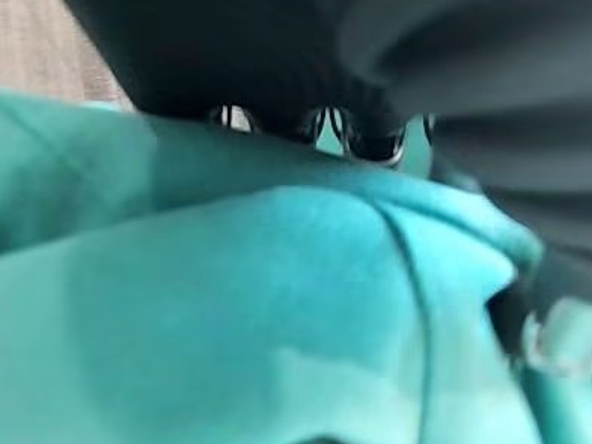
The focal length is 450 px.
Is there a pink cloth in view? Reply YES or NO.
NO
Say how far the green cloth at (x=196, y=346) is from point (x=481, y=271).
57 mm
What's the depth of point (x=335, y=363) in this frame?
77 mm
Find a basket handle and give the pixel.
The camera can't see the basket handle from here.
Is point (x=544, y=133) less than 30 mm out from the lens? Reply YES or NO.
NO
